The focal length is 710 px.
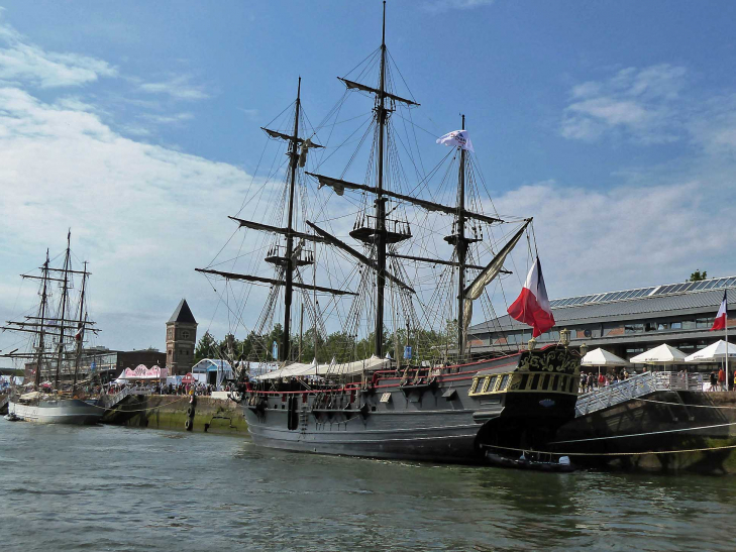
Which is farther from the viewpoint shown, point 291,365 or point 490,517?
point 291,365

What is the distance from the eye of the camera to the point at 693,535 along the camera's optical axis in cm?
1535

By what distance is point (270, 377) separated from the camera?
1552 inches

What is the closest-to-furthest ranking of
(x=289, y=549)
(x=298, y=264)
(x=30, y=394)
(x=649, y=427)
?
(x=289, y=549) → (x=649, y=427) → (x=298, y=264) → (x=30, y=394)

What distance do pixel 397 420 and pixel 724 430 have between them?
11994 mm

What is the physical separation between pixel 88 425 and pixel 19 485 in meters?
39.0

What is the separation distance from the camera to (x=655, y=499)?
19756mm

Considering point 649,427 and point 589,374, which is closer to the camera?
point 649,427

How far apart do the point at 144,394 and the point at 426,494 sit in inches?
1741

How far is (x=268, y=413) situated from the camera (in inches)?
1496

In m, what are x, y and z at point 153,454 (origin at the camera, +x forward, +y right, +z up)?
(32.56, -9.77, -8.16)

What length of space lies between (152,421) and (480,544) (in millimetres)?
46447

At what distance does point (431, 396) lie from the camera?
27.9 metres

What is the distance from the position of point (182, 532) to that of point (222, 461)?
47.7ft

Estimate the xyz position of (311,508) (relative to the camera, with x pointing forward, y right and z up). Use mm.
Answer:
(18467, -1464, -6012)

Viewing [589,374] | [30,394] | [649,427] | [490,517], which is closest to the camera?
[490,517]

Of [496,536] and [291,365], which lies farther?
[291,365]

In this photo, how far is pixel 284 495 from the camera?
67.2 feet

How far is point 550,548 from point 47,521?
11.3 meters

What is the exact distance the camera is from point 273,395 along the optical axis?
37996mm

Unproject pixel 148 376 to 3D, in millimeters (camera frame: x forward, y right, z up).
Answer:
(68297, -20978, -9669)

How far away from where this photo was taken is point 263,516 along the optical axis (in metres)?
17.4

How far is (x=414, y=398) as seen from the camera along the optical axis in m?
28.5
